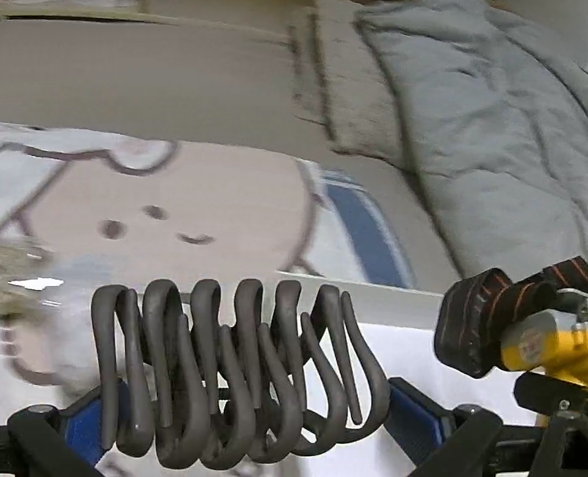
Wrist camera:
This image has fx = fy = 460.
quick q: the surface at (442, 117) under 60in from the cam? yep
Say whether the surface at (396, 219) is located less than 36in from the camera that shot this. yep
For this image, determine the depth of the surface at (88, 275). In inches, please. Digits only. 14.6
